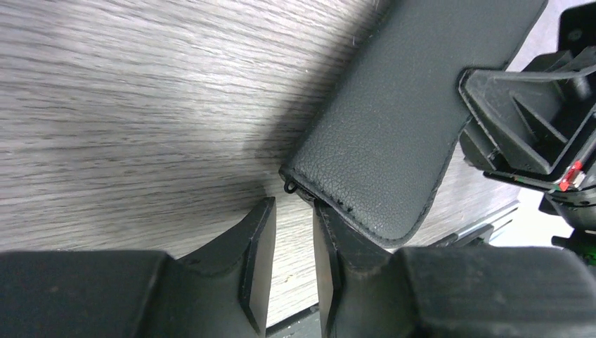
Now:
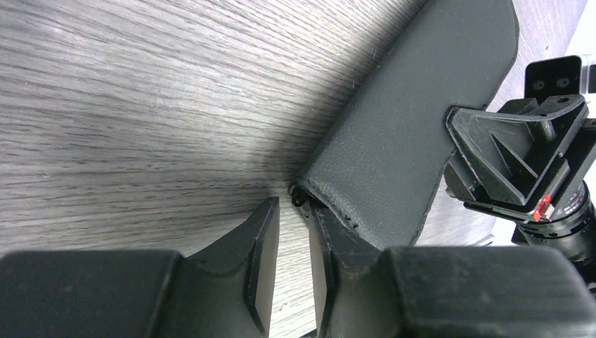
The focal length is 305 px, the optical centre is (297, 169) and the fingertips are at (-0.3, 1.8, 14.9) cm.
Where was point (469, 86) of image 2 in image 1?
[486, 43]
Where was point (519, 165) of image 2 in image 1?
[545, 129]
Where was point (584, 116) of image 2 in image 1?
out of view
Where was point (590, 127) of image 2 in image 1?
out of view
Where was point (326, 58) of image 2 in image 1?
[319, 12]
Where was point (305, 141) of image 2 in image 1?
[301, 106]
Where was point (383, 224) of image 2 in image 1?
[383, 205]
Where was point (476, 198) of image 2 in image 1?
[495, 167]
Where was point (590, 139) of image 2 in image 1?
out of view
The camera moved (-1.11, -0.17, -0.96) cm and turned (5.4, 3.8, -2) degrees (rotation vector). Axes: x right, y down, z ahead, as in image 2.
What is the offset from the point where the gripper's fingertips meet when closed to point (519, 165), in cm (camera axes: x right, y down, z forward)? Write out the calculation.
Match in image 1: (545, 129)
Lens distortion: small
Without the rotation = (545, 129) rotated by (-5.4, -3.8, 2) degrees = (512, 167)
Shift in x = 512 - 519 = -7 px, too small to triangulate
Depth ≈ 20.4 cm
Right of the camera ≈ 15.1 cm
Down from the camera ≈ -0.3 cm
Offset = (right, down, depth) - fingertips = (15.1, -0.3, 20.4) - (-0.3, 1.8, 14.9) = (15.4, -2.1, 5.5) cm
Would closing now pinch that exact spot? no
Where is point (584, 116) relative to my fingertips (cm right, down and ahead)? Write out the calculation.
Match in image 1: out of view, so can't triangulate
Depth ≈ 21.6 cm
Right of the camera ≈ 20.6 cm
Down from the camera ≈ -3.8 cm
Offset = (right, down, depth) - fingertips = (20.6, -3.8, 21.6) - (-0.3, 1.8, 14.9) = (20.9, -5.6, 6.7) cm
Would closing now pinch that exact spot? no
